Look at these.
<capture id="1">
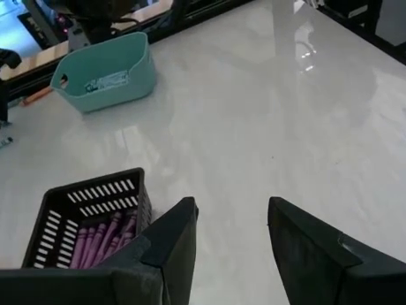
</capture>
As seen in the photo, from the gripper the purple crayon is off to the left.
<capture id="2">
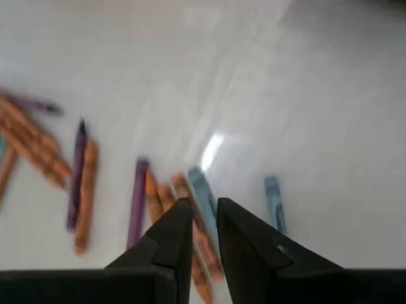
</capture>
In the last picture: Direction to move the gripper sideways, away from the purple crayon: right.
